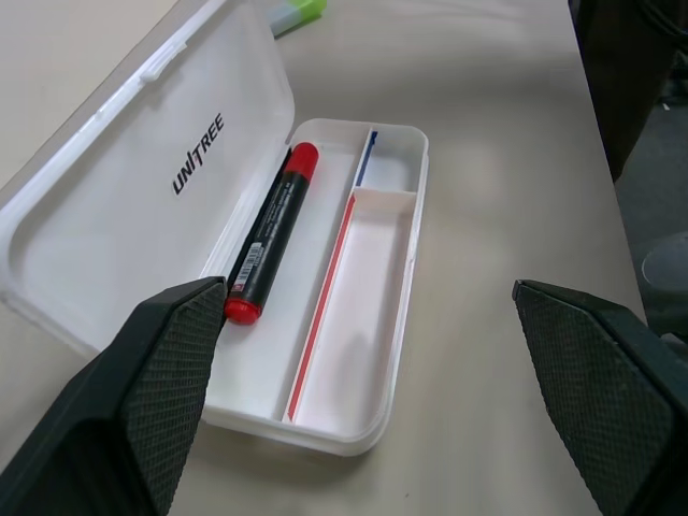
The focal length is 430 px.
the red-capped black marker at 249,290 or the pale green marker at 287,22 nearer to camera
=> The red-capped black marker
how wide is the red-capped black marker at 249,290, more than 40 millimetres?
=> No
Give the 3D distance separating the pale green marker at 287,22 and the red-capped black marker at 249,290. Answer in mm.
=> 276 millimetres
